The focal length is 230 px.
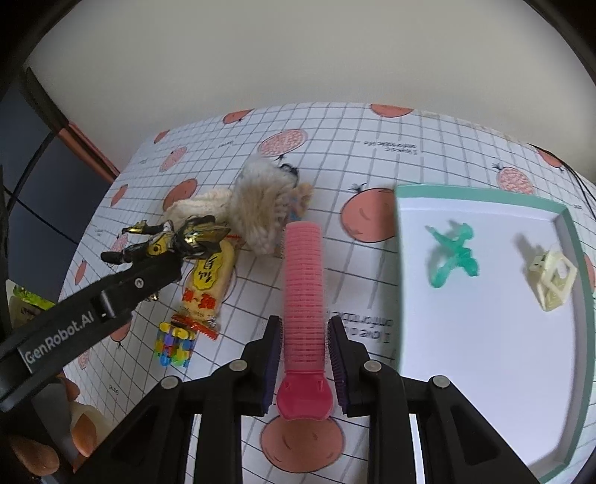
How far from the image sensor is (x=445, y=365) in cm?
13.9

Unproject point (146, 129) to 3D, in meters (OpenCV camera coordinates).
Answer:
(-0.557, -0.481, 0.577)

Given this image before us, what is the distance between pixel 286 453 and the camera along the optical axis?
5.59 inches

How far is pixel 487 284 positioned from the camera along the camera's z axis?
0.15 metres

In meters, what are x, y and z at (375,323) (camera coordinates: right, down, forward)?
(0.059, 0.048, 0.171)

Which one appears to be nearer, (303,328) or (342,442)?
(303,328)

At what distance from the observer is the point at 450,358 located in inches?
5.50

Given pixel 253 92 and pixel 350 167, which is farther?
pixel 253 92

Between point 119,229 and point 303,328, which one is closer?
point 303,328

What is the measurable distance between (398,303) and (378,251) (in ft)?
0.16

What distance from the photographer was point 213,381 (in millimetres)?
66

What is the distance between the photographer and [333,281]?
196mm

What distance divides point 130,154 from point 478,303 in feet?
4.29

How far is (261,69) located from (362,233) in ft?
1.31

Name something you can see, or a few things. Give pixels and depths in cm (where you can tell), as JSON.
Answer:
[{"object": "ribbed pink hair roller", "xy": [302, 276], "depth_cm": 11.9}, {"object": "teal-rimmed tray", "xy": [484, 196], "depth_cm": 16.1}, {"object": "snack packet", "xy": [209, 283], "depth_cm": 19.9}, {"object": "cream lattice cube", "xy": [551, 283]}]

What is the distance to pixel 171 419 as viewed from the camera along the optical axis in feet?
0.16

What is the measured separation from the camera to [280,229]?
19.9 centimetres

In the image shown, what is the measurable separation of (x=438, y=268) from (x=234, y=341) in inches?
7.58
